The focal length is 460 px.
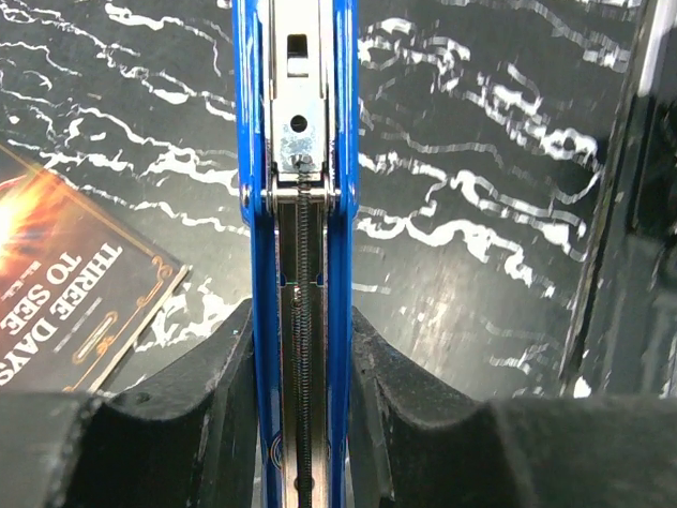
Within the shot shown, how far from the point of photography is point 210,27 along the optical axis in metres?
0.38

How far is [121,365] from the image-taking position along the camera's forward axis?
300mm

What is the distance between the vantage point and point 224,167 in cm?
34.5

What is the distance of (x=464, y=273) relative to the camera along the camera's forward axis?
13.41 inches

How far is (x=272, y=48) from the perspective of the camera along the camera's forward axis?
0.11 meters

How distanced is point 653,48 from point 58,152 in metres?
0.50

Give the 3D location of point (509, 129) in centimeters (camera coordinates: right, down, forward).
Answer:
(13.5, -9.9, 37.7)

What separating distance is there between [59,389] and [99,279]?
0.244ft

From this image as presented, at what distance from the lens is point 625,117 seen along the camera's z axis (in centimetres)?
38.9

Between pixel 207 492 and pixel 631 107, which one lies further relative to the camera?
pixel 631 107

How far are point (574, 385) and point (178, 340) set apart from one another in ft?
0.90

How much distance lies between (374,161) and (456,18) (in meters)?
0.15

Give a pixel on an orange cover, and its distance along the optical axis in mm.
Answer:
(3, 281), 296 mm

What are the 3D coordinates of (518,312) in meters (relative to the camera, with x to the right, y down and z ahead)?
(0.128, 0.042, 0.337)

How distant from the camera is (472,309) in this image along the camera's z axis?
0.33 metres

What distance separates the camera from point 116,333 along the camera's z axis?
0.30 meters

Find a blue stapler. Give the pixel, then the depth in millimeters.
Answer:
(295, 158), 106 millimeters

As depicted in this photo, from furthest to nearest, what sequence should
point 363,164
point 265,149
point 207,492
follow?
1. point 363,164
2. point 265,149
3. point 207,492

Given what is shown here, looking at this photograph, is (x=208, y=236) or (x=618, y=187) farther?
(x=618, y=187)
